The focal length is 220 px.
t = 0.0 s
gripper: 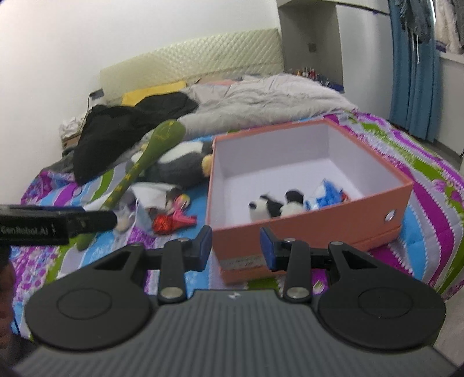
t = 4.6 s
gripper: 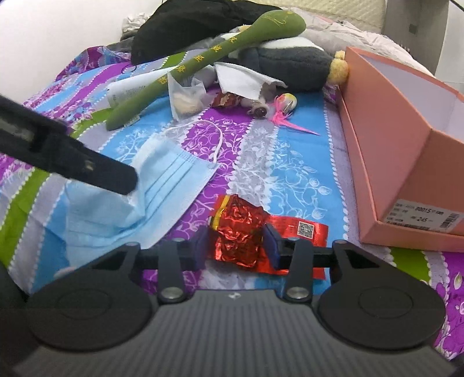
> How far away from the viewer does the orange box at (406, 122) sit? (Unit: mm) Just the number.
114
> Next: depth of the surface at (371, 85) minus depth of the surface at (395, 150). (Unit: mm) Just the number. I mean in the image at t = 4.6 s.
58
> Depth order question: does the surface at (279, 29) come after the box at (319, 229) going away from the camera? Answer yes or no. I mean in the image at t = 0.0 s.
yes
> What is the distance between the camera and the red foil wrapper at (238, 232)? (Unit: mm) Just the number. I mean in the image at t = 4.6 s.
143
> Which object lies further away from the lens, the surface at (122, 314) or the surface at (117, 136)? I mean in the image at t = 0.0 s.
surface at (117, 136)
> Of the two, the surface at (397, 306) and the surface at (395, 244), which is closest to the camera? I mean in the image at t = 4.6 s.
surface at (397, 306)
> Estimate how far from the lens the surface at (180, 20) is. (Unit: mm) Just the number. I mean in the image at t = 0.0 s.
1594
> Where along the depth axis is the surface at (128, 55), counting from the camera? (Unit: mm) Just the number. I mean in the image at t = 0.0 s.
1675
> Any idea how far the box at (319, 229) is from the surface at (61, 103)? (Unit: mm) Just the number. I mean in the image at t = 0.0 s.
2323
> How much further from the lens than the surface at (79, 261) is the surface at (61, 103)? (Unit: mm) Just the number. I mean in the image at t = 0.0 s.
1119
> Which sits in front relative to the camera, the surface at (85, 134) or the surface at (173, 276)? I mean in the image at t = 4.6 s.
surface at (173, 276)
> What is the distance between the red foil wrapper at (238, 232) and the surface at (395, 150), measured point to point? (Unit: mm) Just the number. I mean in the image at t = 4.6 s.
134
